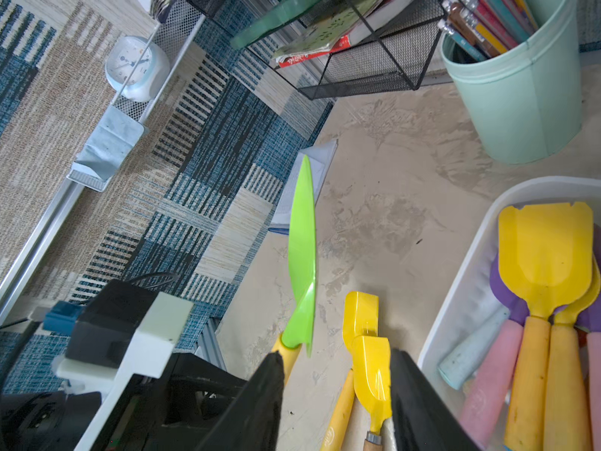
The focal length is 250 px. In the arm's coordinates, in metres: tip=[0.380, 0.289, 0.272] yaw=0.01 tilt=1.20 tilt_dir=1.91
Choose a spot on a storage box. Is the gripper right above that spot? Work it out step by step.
Storage box: pixel (458, 281)
Where the gripper would land: (476, 395)
Offset right in the picture ≈ 0.011 m (measured parallel to the ground, though from here the point appears left of the landing spot)
Offset up in the picture ≈ 0.091 m
Picture right, in the arm's axes = (cos(yaw), sin(yaw)) = (cos(0.01), sin(0.01)) = (1.000, 0.010)
Picture up, in the arm's axes = (-sin(yaw), cos(yaw)) = (-0.010, 1.000)
Move = offset right * picture right + offset up * picture up = 0.011 * (1.000, 0.010) + 0.091 * (-0.010, 1.000) = (0.010, 0.091) m
Goal = tip + move = (0.380, 0.289) + (0.010, 0.091) = (0.390, 0.380) m
Length of the move = sqrt(0.010^2 + 0.091^2) = 0.092 m
Lined up (within 0.02 m)? 0.092 >= 0.02, so no
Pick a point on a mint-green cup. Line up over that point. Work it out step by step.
Mint-green cup: pixel (524, 98)
Where the gripper would land: (476, 395)
Offset right in the picture ≈ 0.122 m
Offset up in the picture ≈ 0.221 m
Picture right, in the arm's axes = (cos(yaw), sin(yaw)) = (cos(0.01), sin(0.01)) = (1.000, 0.010)
Picture up, in the arm's axes = (-sin(yaw), cos(yaw)) = (-0.010, 1.000)
Move = offset right * picture right + offset up * picture up = 0.122 * (1.000, 0.010) + 0.221 * (-0.010, 1.000) = (0.120, 0.222) m
Goal = tip + move = (0.380, 0.289) + (0.120, 0.222) = (0.500, 0.511) m
Length of the move = sqrt(0.120^2 + 0.222^2) = 0.252 m
Lined up before moving (within 0.02 m)? 0.252 >= 0.02, so no
